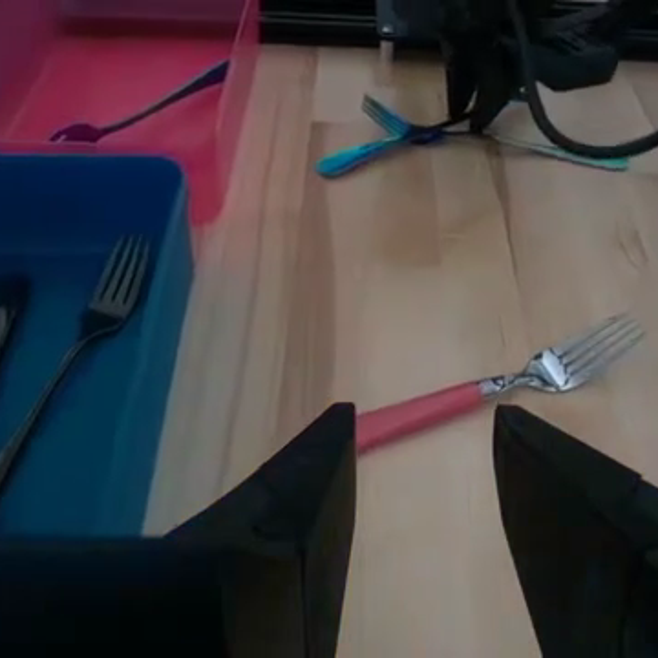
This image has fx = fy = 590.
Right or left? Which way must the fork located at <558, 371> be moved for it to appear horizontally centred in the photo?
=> left
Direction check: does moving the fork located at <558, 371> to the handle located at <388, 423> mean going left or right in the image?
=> left
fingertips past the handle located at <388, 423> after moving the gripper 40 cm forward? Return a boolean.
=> true
